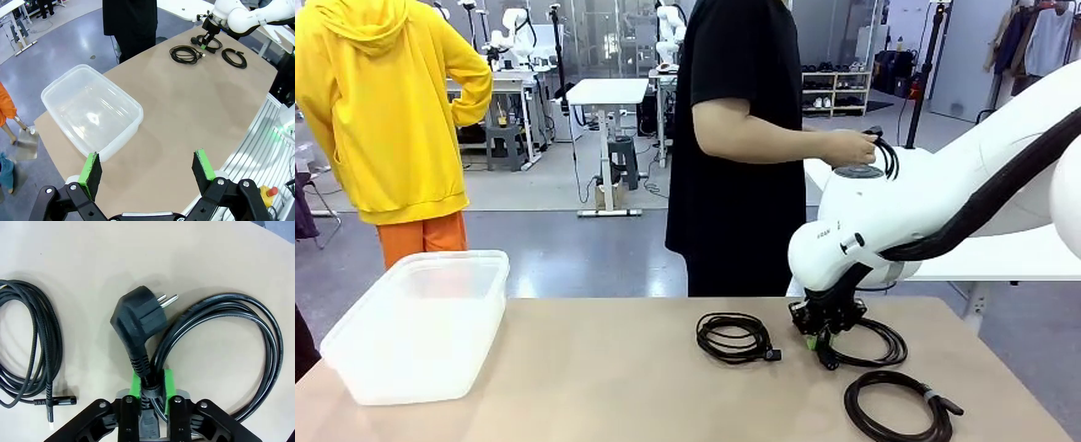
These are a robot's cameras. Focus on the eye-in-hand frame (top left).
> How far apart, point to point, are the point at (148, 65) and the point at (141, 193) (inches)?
20.9 in.
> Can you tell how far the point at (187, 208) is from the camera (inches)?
17.5 in.
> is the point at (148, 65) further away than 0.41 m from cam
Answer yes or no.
Yes.
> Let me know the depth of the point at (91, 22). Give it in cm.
271.6 cm.
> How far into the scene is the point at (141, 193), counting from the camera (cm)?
44.9 cm.
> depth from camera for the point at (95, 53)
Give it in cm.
216.5 cm.
